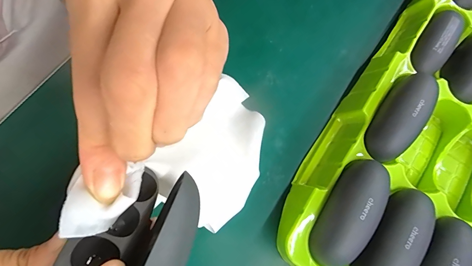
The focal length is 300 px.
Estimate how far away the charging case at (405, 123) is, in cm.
18.9
